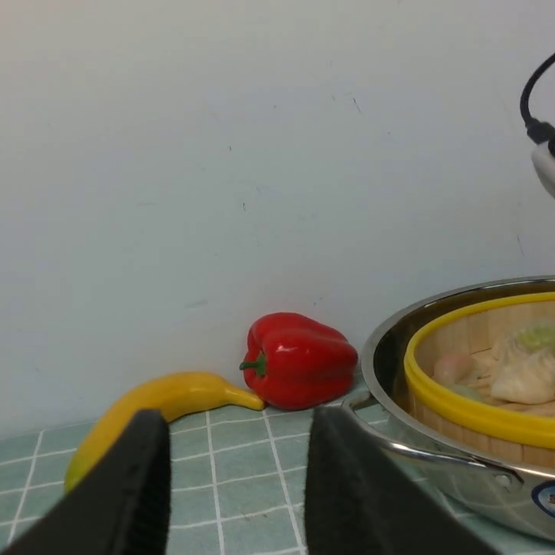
### the red pepper near (297, 358) how wide
Report lengths in inches. A rough figure will do. Just the number.
4

### I need the actual distance from the banana near (159, 398) to the red pepper near (297, 358), not the on-screen one. Report lengths in inches. A rough figure will do. Just the number.
5

### the depth at the red pepper near (297, 358) in inches? A rough figure will do. Just the number.
22

